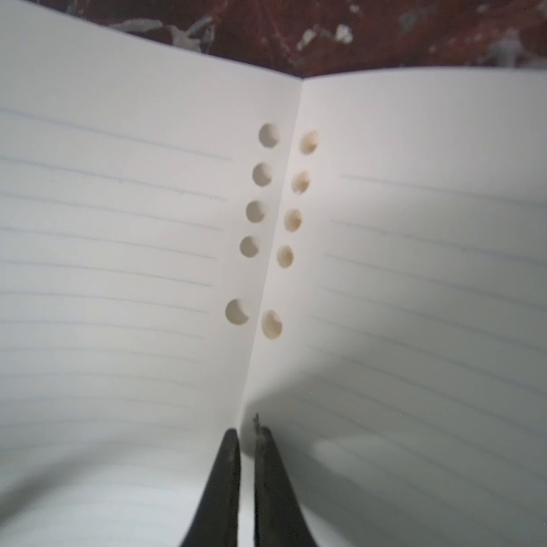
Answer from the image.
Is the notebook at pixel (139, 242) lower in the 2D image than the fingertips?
No.
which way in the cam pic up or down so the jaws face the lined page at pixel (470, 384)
Up.
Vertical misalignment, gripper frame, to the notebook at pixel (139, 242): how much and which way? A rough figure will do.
6cm up.
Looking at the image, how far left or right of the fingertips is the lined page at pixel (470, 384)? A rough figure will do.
5cm right.
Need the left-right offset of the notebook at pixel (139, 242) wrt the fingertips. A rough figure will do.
3cm left.
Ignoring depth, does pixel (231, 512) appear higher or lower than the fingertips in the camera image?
Lower.
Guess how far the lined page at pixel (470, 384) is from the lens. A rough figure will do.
~7cm.
